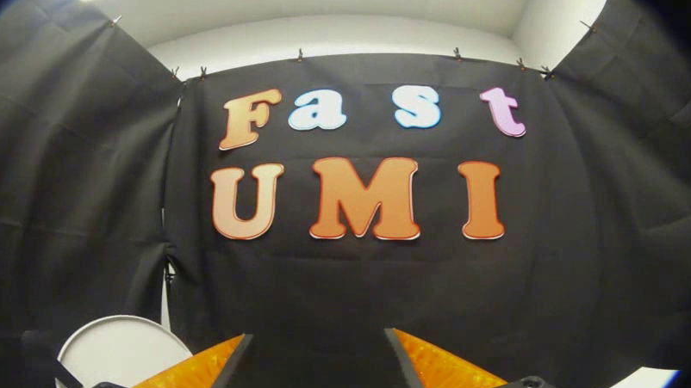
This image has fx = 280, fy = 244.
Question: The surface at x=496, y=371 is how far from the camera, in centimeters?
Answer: 74.0

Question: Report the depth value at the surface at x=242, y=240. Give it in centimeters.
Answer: 106.5

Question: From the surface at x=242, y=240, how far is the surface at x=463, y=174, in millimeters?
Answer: 909

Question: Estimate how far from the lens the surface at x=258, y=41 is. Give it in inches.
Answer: 59.0

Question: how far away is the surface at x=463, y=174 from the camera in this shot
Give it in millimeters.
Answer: 990

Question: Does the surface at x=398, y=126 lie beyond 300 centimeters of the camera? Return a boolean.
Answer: False

